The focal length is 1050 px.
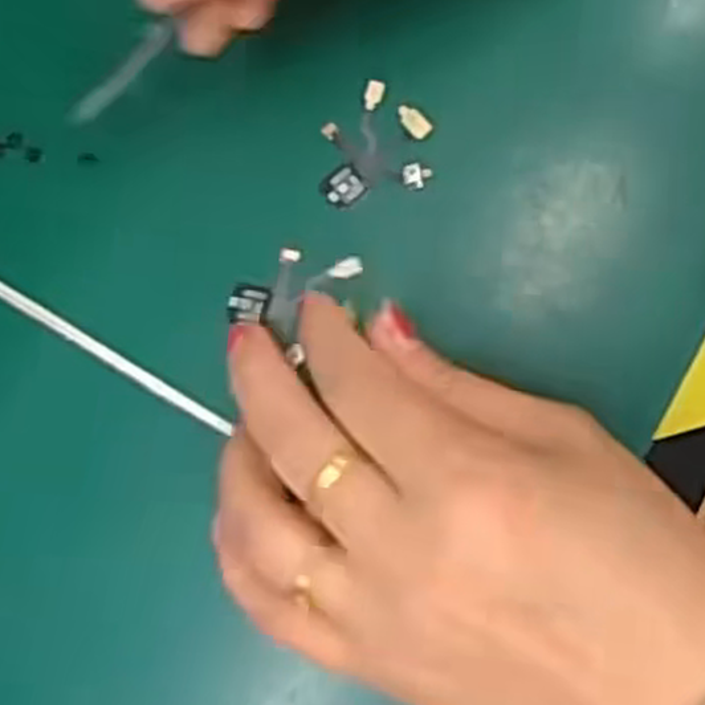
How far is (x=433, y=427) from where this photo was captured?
23.6 centimetres

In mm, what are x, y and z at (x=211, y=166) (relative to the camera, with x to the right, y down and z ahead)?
(-41, -54, 304)

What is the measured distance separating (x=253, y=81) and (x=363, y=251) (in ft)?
0.20

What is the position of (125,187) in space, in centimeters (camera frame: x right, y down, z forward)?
(-6.5, -4.8, 30.6)

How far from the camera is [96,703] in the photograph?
0.55m

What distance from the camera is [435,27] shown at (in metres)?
0.29

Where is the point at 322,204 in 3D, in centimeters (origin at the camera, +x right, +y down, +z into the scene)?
(-0.8, -4.2, 29.8)

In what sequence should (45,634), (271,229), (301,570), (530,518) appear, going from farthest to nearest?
(45,634)
(271,229)
(301,570)
(530,518)

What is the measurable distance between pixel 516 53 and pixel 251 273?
9.9cm

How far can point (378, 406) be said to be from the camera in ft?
0.79

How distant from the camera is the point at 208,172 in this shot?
0.30 metres

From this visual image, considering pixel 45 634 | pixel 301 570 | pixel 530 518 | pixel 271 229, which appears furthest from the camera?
pixel 45 634

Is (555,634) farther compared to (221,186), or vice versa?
(221,186)

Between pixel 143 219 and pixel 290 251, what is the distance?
44mm

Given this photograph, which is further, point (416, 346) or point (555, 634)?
point (416, 346)

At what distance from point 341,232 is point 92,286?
0.07 meters

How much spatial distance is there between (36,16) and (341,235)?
0.12 metres

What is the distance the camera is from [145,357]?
301 mm

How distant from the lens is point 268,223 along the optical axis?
0.986 ft

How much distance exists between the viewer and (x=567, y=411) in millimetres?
254

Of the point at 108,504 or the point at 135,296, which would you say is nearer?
the point at 135,296

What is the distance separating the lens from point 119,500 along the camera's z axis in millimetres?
585

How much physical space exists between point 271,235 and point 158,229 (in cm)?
3.2
